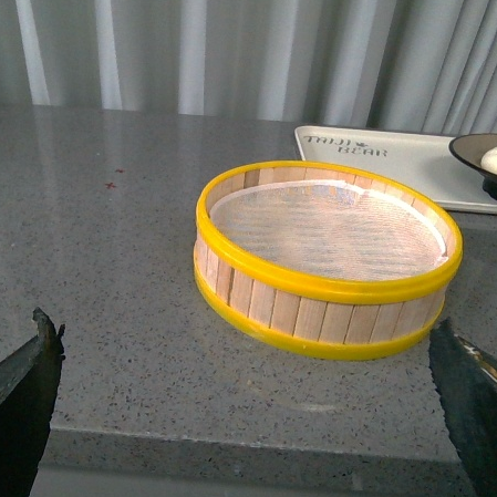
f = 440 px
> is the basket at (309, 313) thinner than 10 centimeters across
No.
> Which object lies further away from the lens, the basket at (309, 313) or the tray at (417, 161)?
tray
